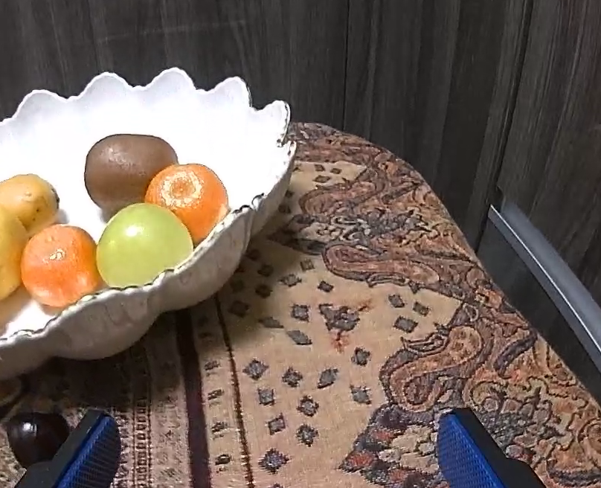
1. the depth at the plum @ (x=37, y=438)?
~14.7 cm.
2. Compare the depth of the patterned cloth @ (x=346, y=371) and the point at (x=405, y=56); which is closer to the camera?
The patterned cloth @ (x=346, y=371).
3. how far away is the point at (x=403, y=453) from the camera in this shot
~16.6 cm.
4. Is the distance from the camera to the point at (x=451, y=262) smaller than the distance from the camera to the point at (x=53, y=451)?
No.
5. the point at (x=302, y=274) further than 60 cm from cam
No.
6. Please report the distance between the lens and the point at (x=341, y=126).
~79.3 cm.
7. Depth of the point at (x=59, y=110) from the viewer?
~33.5 cm.
